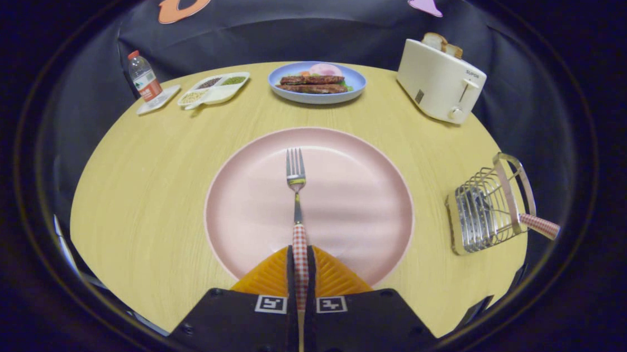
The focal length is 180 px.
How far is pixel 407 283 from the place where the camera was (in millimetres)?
124

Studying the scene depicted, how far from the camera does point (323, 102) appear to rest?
0.901ft

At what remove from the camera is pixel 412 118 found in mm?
296

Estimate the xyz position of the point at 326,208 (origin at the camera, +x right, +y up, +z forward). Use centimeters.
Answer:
(1.3, -3.7, 17.3)

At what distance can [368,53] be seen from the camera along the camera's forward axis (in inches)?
19.72

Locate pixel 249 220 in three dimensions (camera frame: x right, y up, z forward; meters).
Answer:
(-0.060, -0.049, 0.158)

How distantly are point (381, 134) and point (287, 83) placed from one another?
0.20m

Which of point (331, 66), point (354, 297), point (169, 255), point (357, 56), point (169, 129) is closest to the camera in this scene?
point (354, 297)

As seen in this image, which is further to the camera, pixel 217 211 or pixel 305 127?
pixel 305 127

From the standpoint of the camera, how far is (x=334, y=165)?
20.4 centimetres

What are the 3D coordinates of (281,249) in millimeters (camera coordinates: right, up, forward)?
(-25, -67, 131)

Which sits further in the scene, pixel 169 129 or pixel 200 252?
pixel 169 129

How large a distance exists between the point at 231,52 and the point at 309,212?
2.355 feet

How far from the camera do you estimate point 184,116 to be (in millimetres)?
278

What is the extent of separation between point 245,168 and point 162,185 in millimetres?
135

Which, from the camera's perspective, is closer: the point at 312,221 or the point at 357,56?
the point at 312,221

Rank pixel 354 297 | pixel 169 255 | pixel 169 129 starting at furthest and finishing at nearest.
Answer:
pixel 169 129 > pixel 169 255 > pixel 354 297

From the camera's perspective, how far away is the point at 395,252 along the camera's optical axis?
0.446 feet

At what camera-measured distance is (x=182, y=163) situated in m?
0.21

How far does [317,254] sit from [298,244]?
0.02 meters

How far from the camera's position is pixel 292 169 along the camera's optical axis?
0.20 metres

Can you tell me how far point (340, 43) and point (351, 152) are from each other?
58.1 centimetres

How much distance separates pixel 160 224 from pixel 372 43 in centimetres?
81.2
